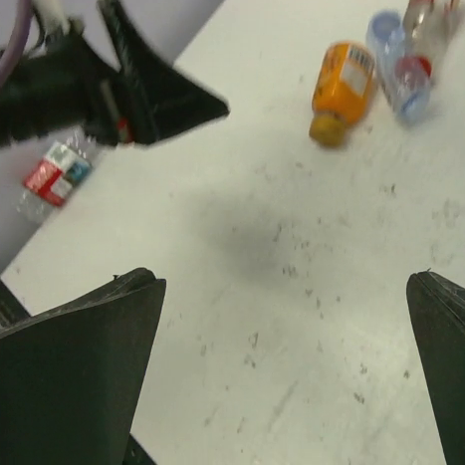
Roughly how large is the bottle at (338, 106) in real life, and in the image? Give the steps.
Physical size: about 12.7 cm
Edge pixels: (327, 147), (357, 43)
Size in the image = sqrt((357 - 327)^2 + (147 - 43)^2) = 108 px
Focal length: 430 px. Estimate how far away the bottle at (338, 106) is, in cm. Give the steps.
Depth = focal length * physical size / size in the image = 430 * 12.7 / 108 = 50.6 cm
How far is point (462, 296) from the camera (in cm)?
11.3
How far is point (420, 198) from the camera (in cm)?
43.3
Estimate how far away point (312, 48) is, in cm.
63.3
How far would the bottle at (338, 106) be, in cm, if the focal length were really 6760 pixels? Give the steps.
Depth = focal length * physical size / size in the image = 6760 * 12.7 / 108 = 794.9 cm
